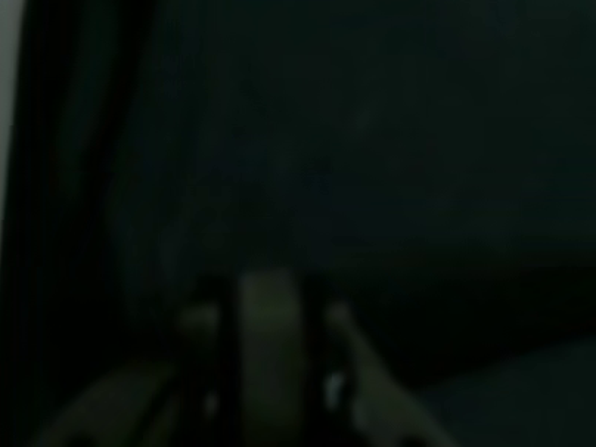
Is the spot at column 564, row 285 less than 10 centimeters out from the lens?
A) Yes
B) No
B

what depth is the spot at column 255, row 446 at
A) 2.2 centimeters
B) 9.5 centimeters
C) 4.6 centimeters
B

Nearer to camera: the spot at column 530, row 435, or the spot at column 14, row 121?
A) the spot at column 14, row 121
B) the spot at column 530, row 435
A

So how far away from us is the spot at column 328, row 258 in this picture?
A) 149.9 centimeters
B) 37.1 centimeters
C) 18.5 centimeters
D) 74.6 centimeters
C

